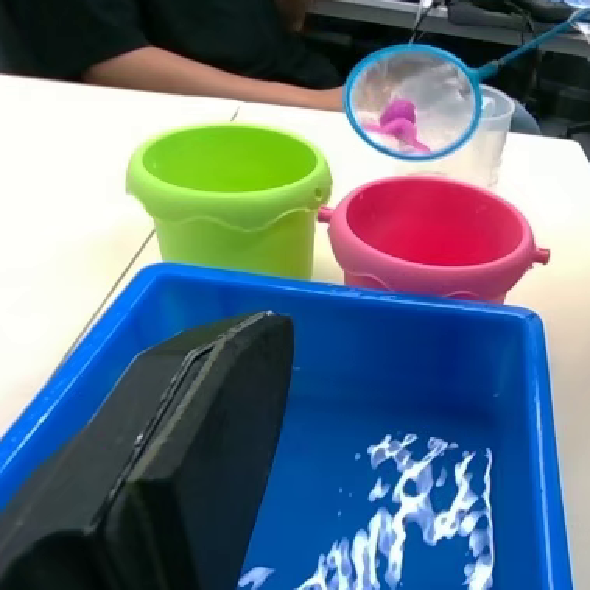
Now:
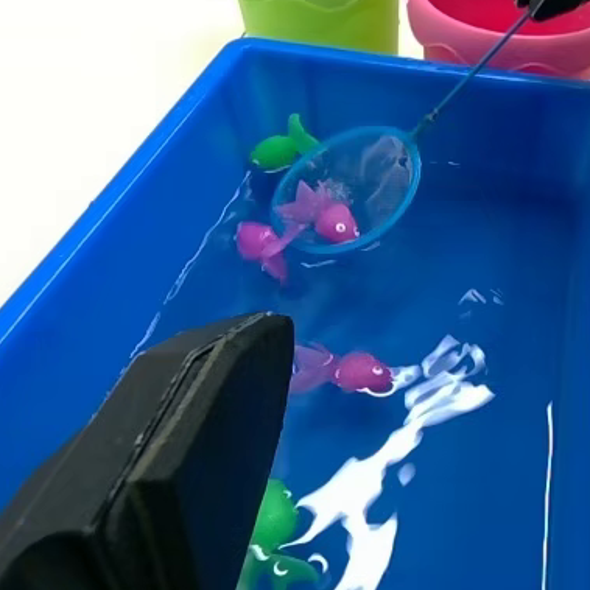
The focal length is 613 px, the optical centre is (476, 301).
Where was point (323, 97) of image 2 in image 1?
hidden
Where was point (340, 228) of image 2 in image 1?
hidden
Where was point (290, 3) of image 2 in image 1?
[207, 224]
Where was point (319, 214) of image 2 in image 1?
hidden
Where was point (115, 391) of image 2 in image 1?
on the gripper
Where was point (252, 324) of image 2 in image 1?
on the gripper
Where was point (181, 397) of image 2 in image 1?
on the gripper
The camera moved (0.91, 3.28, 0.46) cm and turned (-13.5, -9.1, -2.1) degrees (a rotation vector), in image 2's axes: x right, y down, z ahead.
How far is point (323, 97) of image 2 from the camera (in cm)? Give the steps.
Match in image 1: hidden, so can't triangulate
Depth by eye: about 27.5 cm
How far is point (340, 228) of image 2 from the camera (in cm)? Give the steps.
Match in image 1: hidden, so can't triangulate
Depth by eye: about 25.7 cm
